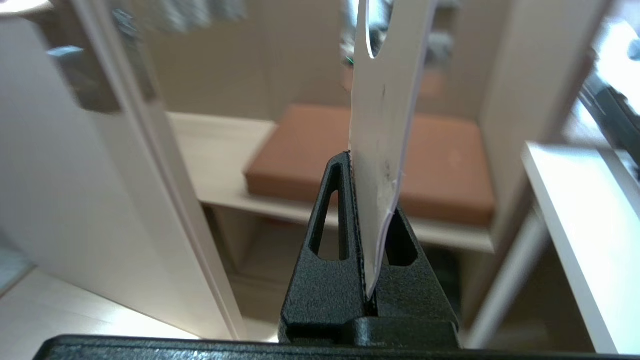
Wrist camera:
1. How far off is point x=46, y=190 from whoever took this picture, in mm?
769 mm
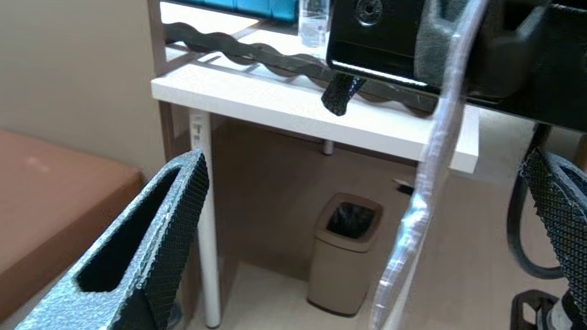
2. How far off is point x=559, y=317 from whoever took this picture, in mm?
456 mm
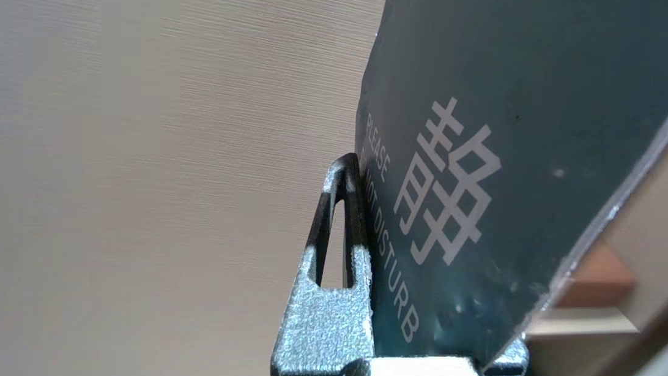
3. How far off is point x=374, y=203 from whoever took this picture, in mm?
103 mm
